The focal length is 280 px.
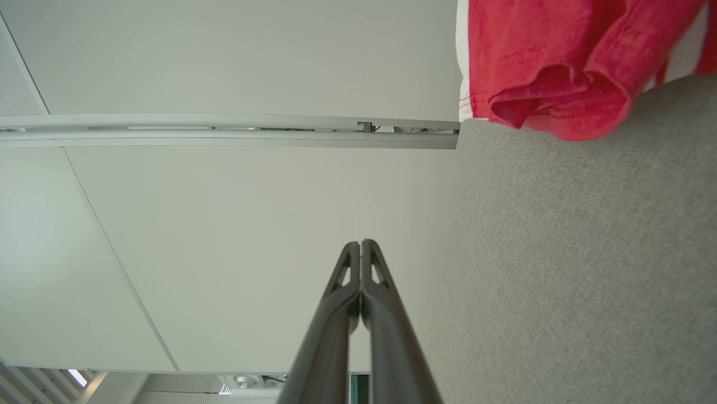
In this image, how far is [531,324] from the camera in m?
0.20

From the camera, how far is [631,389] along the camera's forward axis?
0.12 meters

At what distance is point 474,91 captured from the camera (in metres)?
0.19

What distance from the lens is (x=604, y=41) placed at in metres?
0.09

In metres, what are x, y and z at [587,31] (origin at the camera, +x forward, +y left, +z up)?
(0.101, -0.088, 0.065)

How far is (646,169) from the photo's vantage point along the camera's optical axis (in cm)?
12.2

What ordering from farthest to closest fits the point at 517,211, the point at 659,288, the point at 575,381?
the point at 517,211
the point at 575,381
the point at 659,288

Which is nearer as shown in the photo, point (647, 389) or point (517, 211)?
point (647, 389)

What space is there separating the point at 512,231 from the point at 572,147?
8.7 cm

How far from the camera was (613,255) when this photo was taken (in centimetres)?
13.8

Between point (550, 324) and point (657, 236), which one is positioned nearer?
point (657, 236)

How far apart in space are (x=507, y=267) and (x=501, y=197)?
6.4 centimetres

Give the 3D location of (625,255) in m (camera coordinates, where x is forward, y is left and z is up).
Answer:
(0.131, -0.133, -0.026)

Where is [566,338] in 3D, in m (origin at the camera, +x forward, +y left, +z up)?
(0.167, -0.131, -0.085)

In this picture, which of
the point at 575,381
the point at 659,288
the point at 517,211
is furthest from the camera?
the point at 517,211

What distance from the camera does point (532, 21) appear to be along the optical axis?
11.8 cm

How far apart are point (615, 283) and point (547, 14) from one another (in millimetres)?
134

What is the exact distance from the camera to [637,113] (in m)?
0.13

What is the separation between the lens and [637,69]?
88mm

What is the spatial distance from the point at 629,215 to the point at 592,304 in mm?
54

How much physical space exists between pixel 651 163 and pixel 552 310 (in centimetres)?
10.8

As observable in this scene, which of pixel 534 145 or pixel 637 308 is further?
pixel 534 145

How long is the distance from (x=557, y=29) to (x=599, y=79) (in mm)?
27
